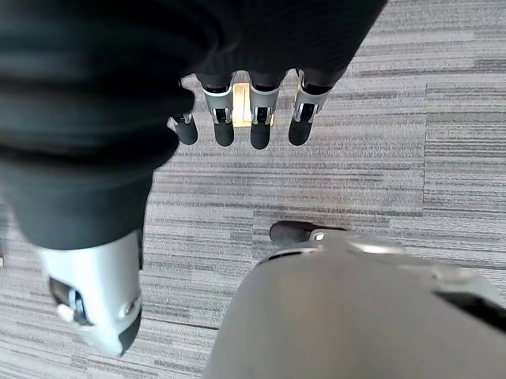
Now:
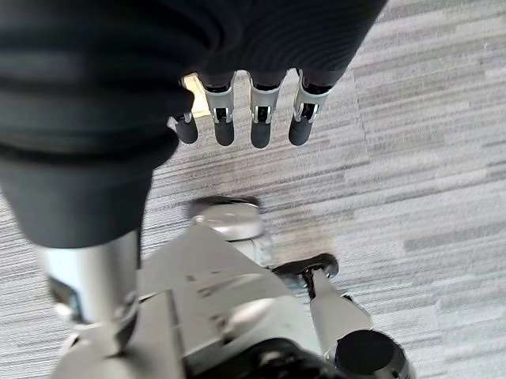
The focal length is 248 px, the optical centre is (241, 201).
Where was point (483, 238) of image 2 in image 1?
out of view
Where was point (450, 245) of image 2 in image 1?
hidden
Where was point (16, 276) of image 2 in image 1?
hidden
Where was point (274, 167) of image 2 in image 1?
[315, 186]
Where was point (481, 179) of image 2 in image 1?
out of view
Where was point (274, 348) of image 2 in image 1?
moved
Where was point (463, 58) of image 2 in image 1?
out of view
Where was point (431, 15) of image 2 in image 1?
out of view
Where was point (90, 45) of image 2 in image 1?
on the gripper
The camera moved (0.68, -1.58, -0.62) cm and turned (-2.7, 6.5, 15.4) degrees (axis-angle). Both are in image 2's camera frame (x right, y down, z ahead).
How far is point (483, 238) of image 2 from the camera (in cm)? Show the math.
Same point in image 1: out of view, so can't triangulate
Estimated depth ≈ 57.0 cm
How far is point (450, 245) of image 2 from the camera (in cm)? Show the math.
Same point in image 1: hidden, so can't triangulate
Estimated depth ≈ 57.9 cm
